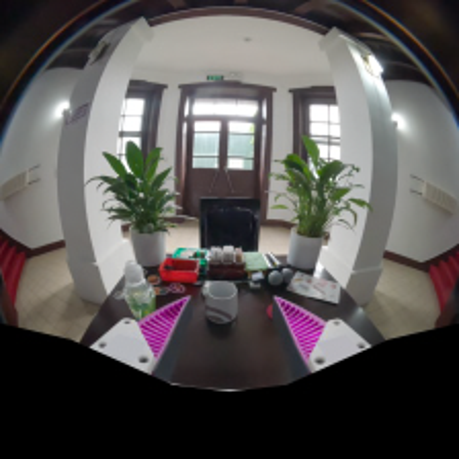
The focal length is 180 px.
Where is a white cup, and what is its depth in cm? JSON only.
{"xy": [220, 304], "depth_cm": 43.5}
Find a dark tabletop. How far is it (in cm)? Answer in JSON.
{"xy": [222, 353], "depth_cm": 35.4}
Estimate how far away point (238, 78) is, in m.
2.72
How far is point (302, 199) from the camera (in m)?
0.74
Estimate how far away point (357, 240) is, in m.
1.13
